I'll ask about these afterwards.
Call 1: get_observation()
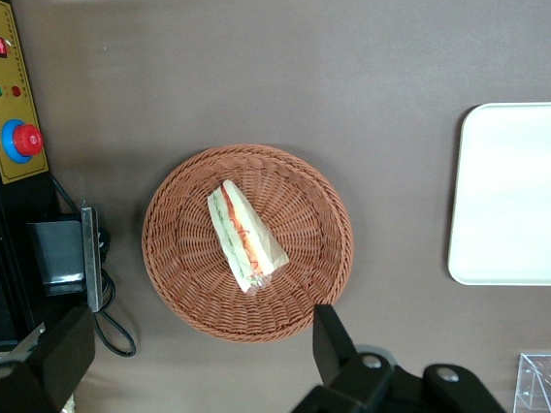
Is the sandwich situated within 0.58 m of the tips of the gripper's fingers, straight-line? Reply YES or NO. YES
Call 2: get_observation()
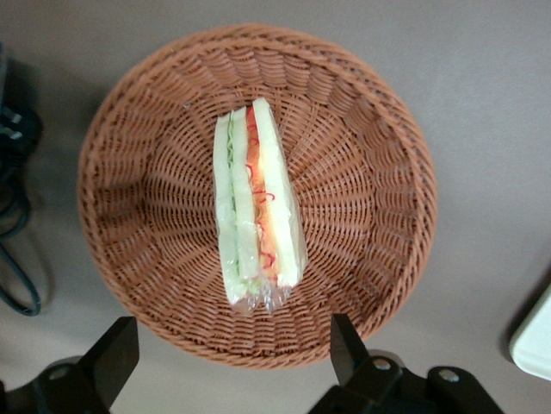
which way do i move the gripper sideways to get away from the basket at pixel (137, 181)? Right
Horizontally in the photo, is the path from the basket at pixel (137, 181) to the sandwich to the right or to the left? Right
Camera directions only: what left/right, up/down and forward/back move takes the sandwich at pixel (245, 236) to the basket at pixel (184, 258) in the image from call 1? Left by 0.097 m / down by 0.048 m / forward by 0.105 m
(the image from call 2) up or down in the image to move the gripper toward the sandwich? Up
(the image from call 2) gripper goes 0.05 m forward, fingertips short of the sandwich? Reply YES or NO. YES
